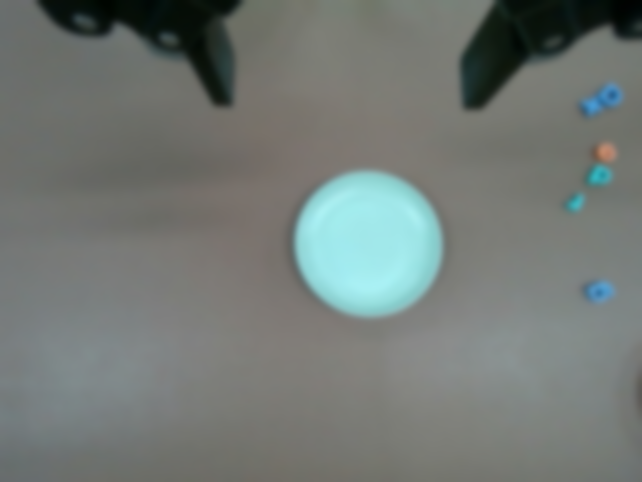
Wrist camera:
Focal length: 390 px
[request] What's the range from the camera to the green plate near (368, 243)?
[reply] 0.545 metres
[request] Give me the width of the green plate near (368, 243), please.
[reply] 0.201 metres
